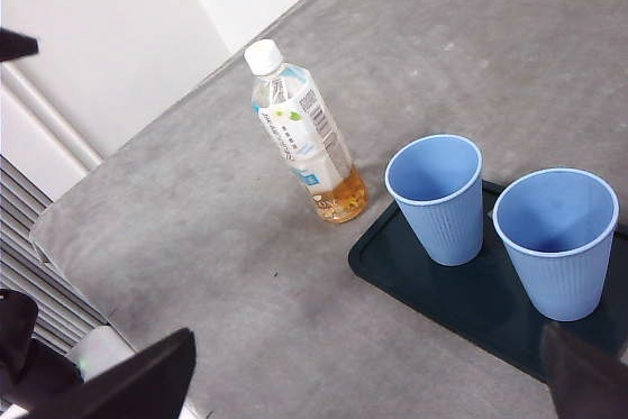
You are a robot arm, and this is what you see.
Find how much the white cap is above or below the end effector axis, per the wrist camera. Reply in plain English.
Answer:
Shift 4.5 cm up to line up.
21 cm forward along the gripper axis — would that still leave it short of the bottle at 288,105? Reply YES or NO.
Answer:
YES.
In the left-right direction, how far is the tray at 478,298 from the fingers? Reply in plain English.
Answer:
Just about 9.8 cm right.
What's the along-axis gap between the gripper tips and the tray? Reply in plain English.
Answer:
Still 29.5 cm.
What's the lateral misalignment of the bottle at 288,105 relative to the jaws? Reply in plain English.
Answer:
Maybe 7.4 cm left.
how far in front of the tool tip is the white cap, along the approach
Reply in plain English.
Answer:
36.9 cm in the pointing direction.
gripper has to go right for the white cap? Reply YES or NO.
Answer:
NO.
